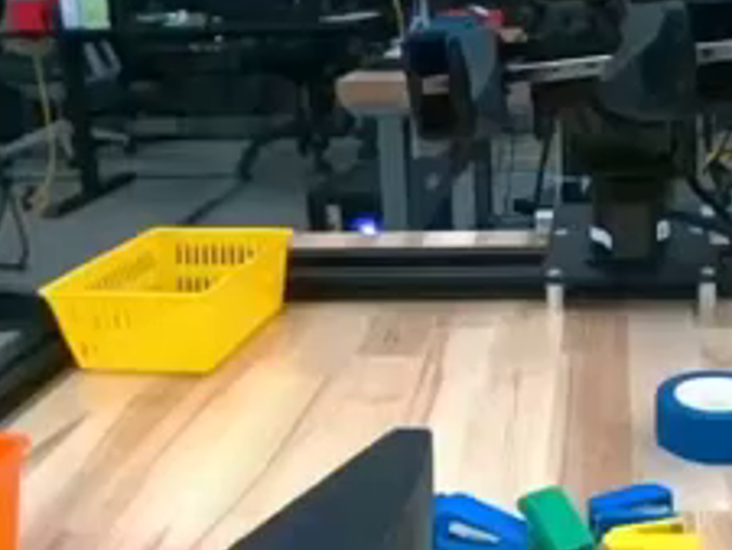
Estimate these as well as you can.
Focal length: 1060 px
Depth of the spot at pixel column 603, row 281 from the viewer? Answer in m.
Its depth is about 0.732 m.
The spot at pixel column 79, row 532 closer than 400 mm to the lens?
no
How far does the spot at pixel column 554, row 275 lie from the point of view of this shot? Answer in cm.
Roughly 74.3 cm.
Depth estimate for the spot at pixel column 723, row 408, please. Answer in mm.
I'd estimate 502 mm.
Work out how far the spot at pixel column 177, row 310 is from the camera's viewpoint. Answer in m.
Close to 0.666 m.
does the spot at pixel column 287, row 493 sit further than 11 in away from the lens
yes
